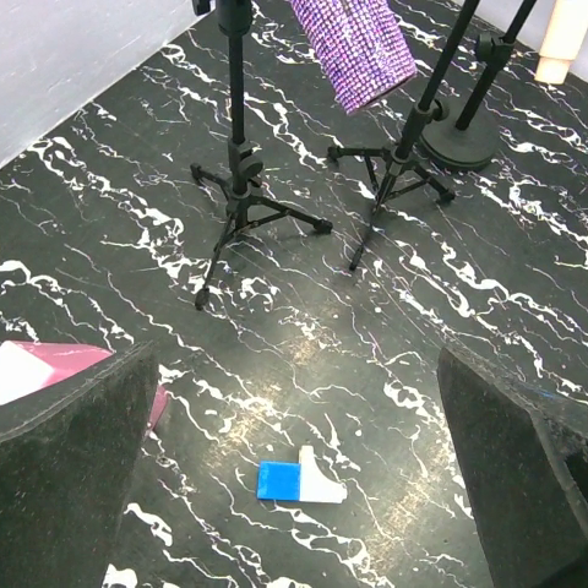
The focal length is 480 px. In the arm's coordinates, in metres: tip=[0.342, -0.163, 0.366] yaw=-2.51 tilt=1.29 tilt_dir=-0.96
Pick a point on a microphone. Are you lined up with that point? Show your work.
Microphone: pixel (561, 52)
Spot straight below the gripper: (264, 458)
Gap right in the picture ≈ 0.235 m
Gap up in the picture ≈ 0.315 m
Picture right, in the arm's axes = (cos(yaw), sin(yaw)) = (cos(-2.51), sin(-2.51)) = (-0.807, -0.590)
Picture up, in the arm's axes = (-sin(yaw), cos(yaw)) = (0.590, -0.807)
Move = gap right * picture right + gap up * picture up = 0.235 * (-0.807, -0.590) + 0.315 * (0.590, -0.807) = (-0.004, -0.393) m
New position = tip + move = (0.342, -0.163) + (-0.004, -0.393) = (0.338, -0.556) m
Distance to move = sqrt((-0.004)^2 + (-0.393)^2) = 0.393 m
Lined up (within 0.02 m)? 0.393 >= 0.02, so no
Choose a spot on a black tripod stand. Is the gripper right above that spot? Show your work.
Black tripod stand: pixel (243, 192)
Spot straight below the gripper: (264, 458)
Gap right in the picture ≈ -0.033 m
Gap up in the picture ≈ 0.237 m
Picture right, in the arm's axes = (cos(yaw), sin(yaw)) = (cos(-2.51), sin(-2.51)) = (-0.807, -0.590)
Picture up, in the arm's axes = (-sin(yaw), cos(yaw)) = (0.590, -0.807)
Move = gap right * picture right + gap up * picture up = -0.033 * (-0.807, -0.590) + 0.237 * (0.590, -0.807) = (0.166, -0.172) m
New position = tip + move = (0.342, -0.163) + (0.166, -0.172) = (0.508, -0.335) m
Distance to move = sqrt(0.166^2 + (-0.172)^2) = 0.239 m
Lined up (within 0.02 m)? 0.239 >= 0.02, so no
